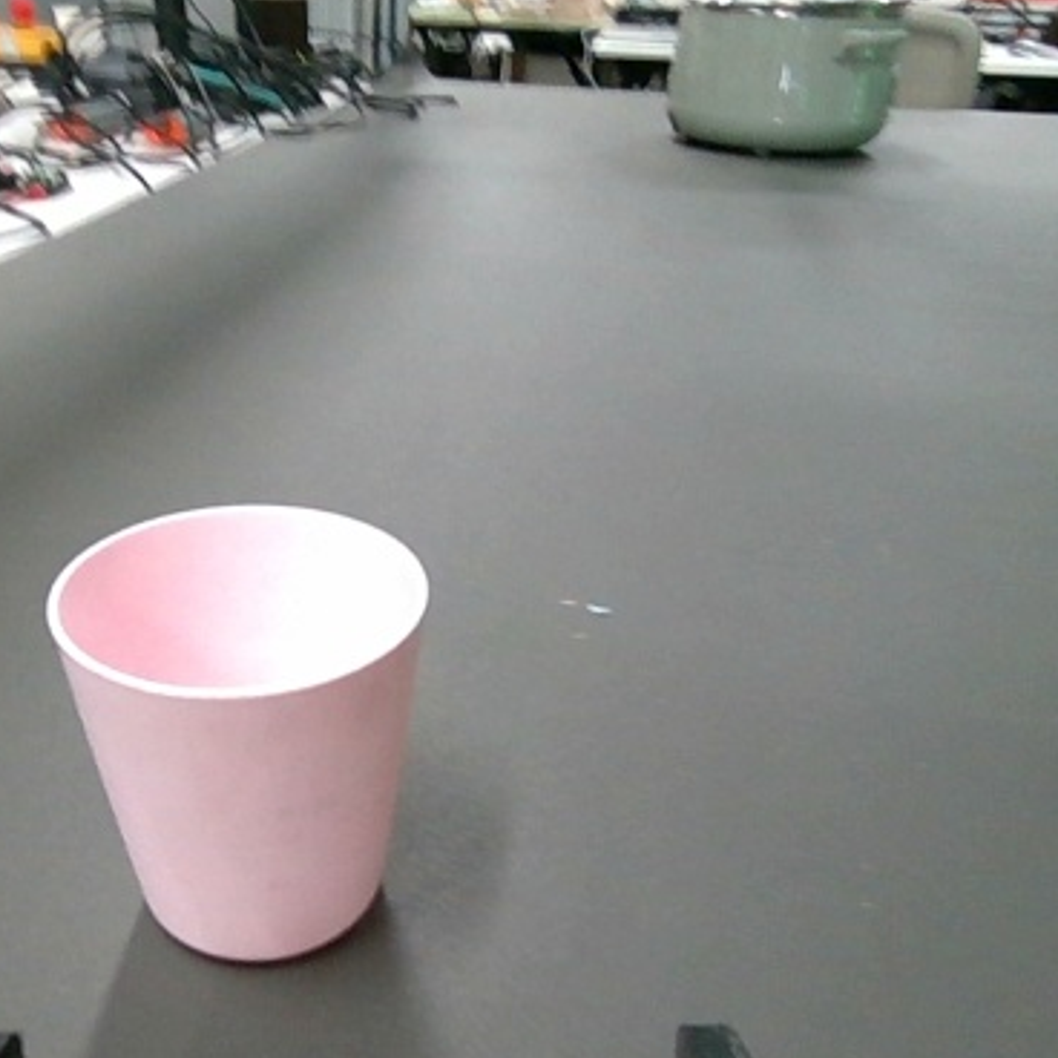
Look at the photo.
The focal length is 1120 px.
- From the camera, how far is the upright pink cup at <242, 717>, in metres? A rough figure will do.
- Its depth is about 0.20 m.
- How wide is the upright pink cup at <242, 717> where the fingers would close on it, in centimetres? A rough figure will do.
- I'd put it at 7 cm.
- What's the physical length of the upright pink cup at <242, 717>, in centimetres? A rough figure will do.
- It's about 10 cm long.
